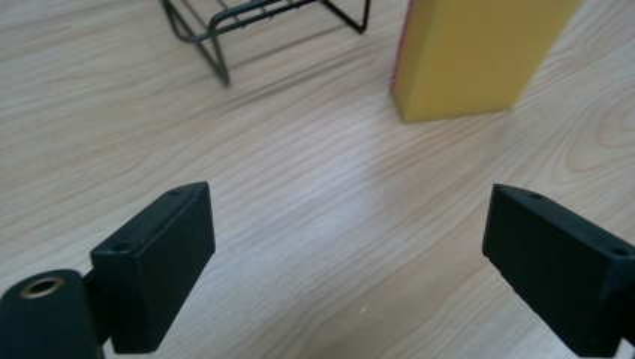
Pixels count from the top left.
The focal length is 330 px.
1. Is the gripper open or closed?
It is open.
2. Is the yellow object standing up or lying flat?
The yellow object is standing up.
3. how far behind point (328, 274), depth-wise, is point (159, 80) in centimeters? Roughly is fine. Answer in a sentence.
Subtracting the depth of point (328, 274) from that of point (159, 80) gives 7 cm.
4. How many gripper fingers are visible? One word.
Two
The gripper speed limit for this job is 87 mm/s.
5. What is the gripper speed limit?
The gripper speed limit is 87 mm/s.
